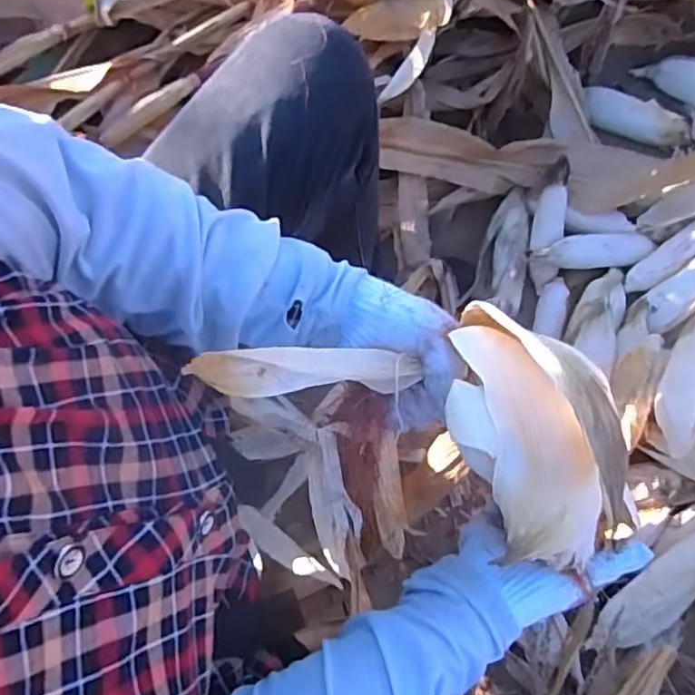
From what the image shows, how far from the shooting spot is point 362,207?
2.109 ft

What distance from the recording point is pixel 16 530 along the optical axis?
0.242m

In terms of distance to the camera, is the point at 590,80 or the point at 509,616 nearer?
the point at 509,616

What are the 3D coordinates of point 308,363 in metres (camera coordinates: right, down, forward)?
(-0.023, 0.009, 0.373)

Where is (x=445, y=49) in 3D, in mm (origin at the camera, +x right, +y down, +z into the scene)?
(155, -468, 1004)

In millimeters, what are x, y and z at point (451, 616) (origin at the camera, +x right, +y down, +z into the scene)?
(69, 178, 410)

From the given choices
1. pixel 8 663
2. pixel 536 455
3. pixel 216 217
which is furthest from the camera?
pixel 216 217

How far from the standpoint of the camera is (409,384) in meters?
0.425

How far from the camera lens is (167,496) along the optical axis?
0.312m

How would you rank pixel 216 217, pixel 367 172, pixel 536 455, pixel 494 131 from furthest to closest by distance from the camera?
1. pixel 494 131
2. pixel 367 172
3. pixel 216 217
4. pixel 536 455

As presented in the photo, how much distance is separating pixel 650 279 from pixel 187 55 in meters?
0.725

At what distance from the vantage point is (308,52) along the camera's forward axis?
52.1 cm

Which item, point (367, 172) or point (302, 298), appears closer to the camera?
point (302, 298)

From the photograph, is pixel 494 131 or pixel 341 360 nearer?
pixel 341 360

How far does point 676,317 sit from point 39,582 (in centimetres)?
87.5

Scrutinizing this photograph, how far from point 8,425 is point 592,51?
3.428 ft

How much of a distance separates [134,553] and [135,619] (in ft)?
0.090

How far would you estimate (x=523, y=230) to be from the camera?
0.970 meters

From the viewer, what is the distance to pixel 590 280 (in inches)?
37.37

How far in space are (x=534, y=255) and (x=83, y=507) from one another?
0.788 m

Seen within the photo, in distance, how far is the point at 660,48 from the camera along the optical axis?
1063 millimetres

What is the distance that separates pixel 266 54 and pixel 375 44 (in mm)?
394

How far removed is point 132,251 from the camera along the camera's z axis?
0.393 m
